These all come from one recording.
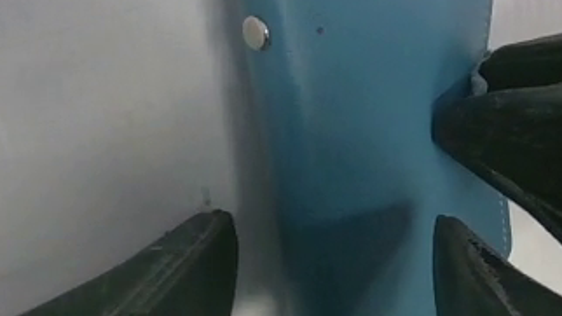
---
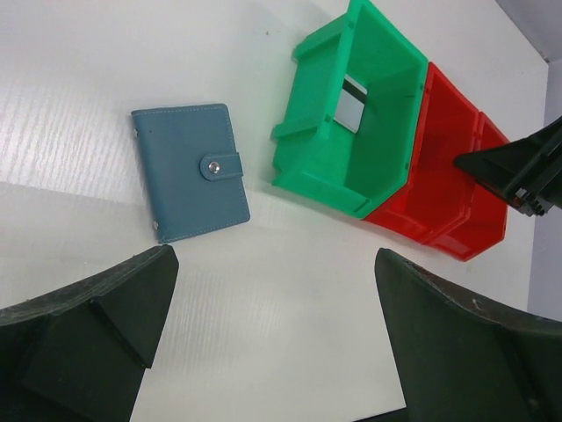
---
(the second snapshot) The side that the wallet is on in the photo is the left.
